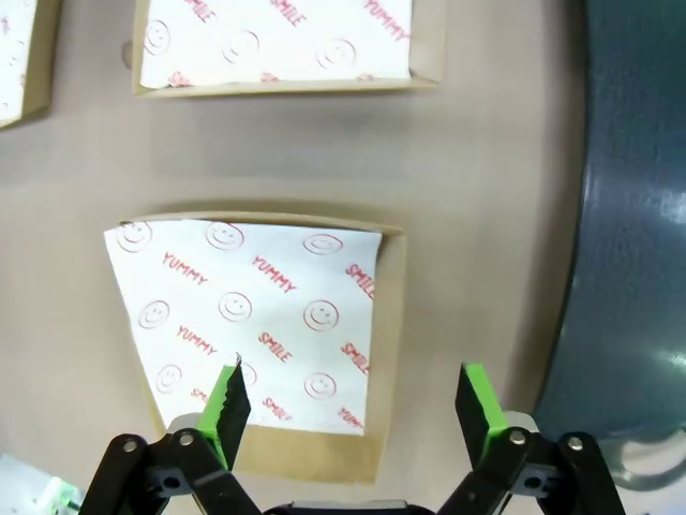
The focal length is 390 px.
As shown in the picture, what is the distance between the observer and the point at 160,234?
162 millimetres

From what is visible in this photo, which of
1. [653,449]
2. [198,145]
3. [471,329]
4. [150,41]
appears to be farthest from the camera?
[653,449]

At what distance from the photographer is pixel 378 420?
210mm

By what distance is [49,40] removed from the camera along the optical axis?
15.0 cm

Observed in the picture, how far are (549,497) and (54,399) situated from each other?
0.326 metres

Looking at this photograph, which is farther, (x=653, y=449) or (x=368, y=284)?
(x=653, y=449)

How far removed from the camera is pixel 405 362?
0.660 ft

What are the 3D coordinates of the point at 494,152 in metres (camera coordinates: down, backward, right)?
(-0.053, -0.168, 0.069)

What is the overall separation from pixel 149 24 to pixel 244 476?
274 mm

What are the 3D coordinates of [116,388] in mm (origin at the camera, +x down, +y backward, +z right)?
(82, -221, -156)

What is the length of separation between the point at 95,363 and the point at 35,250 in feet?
0.279

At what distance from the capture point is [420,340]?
0.646 ft

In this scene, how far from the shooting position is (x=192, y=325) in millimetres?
191

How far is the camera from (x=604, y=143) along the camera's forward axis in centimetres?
15.9

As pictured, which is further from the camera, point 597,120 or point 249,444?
point 249,444

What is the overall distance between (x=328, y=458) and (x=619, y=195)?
0.216 meters

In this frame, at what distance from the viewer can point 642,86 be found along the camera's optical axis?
147 millimetres

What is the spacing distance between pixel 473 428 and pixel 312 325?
10.7 cm

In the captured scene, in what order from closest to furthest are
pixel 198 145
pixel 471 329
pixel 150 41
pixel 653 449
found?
pixel 150 41
pixel 198 145
pixel 471 329
pixel 653 449

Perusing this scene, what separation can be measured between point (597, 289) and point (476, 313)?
7.1cm

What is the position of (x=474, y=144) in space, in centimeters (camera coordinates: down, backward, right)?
(-5.7, -16.8, 5.8)

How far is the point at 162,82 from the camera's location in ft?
0.483

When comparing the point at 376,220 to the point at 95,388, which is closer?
the point at 376,220
